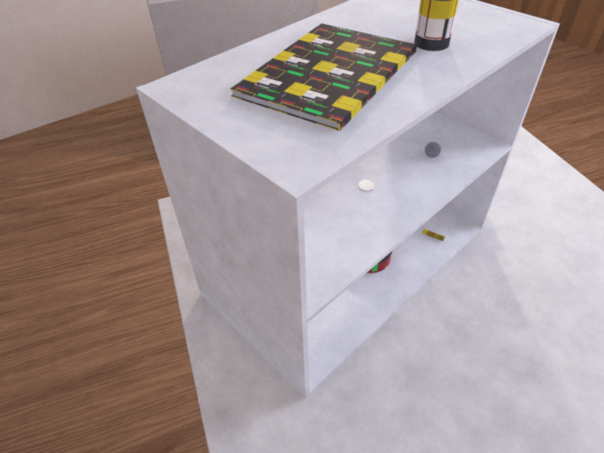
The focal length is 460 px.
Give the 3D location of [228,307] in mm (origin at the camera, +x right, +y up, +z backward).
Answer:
(-121, -133, -748)

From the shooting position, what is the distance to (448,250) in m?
0.886

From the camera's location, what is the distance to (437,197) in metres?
0.694

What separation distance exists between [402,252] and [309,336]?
0.256 metres

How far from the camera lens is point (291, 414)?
2.232 ft

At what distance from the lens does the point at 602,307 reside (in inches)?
31.34

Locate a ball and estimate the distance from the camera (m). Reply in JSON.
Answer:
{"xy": [432, 149], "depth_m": 0.743}

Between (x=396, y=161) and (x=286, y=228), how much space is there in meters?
0.374

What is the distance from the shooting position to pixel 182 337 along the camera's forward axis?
1849 mm

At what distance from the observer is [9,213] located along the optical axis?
2.389 meters

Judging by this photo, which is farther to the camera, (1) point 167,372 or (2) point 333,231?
(1) point 167,372

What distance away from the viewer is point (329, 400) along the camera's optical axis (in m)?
0.693

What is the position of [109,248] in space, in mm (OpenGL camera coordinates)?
(-931, -108, -2196)

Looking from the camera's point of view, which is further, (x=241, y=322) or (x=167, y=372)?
(x=167, y=372)

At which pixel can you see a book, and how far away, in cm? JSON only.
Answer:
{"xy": [325, 75], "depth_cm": 53.2}

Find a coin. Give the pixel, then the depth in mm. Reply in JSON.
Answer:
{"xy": [366, 185], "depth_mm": 714}

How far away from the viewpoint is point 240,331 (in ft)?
2.529

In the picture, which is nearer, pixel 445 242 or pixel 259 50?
pixel 259 50

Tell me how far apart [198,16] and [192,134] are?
6.144 feet

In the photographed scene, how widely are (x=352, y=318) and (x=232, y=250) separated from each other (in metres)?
0.293
